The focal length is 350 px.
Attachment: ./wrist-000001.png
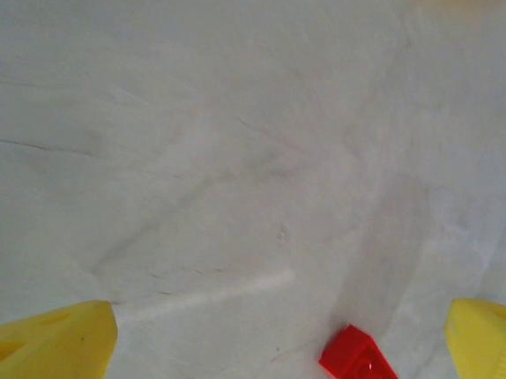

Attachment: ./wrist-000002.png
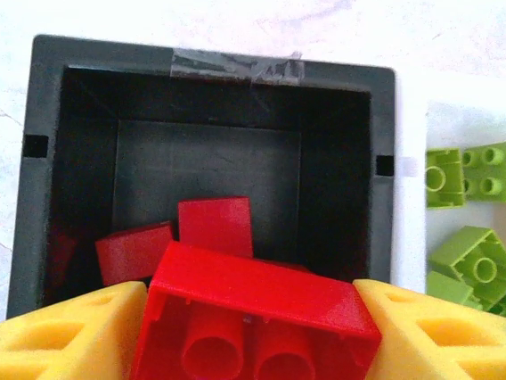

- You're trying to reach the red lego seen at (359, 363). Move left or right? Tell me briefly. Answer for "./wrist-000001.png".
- Confirmed: right.
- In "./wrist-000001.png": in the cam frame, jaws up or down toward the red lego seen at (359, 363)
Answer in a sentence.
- Move down in the image.
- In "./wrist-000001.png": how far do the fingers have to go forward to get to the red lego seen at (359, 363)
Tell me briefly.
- 7.0 cm in the pointing direction.
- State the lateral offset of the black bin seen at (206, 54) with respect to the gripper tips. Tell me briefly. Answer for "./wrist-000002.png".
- Just about 1.3 cm to the left.
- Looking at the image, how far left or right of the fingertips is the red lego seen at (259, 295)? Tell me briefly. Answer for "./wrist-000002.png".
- 0.2 cm to the right, roughly.
